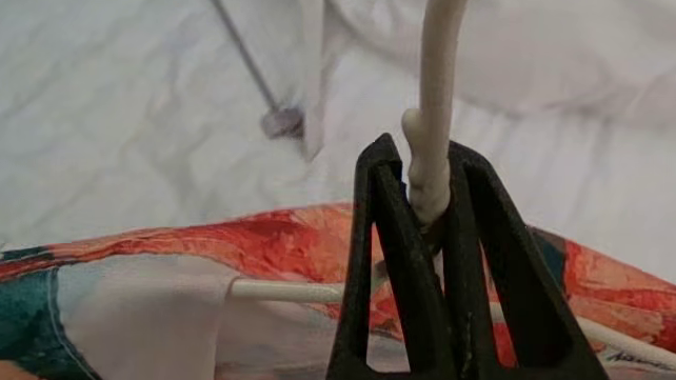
Prompt: Kindly provide the distance between the spot at [265, 167] and the spot at [192, 158]. Measure in meters.
Response: 0.087 metres

Prompt: At what distance from the camera does the spot at [618, 224] appear? Measure in meters.
Response: 0.874 metres

Prompt: depth of the spot at [265, 167]
Measure in meters.
Response: 0.831 metres

Prompt: Is the spot at [192, 158] less than 0.5 metres from the camera?
Response: nope

Prompt: Distance, the spot at [618, 224] to the spot at [210, 141]? Measure in meters.
Response: 0.535 metres

Prompt: How far do you reckon the spot at [670, 84] is from the spot at [7, 143]? Measure in meters.
Response: 0.836 metres

Prompt: Depth reading at the spot at [670, 84]? Measure in meters.
Response: 0.903 metres

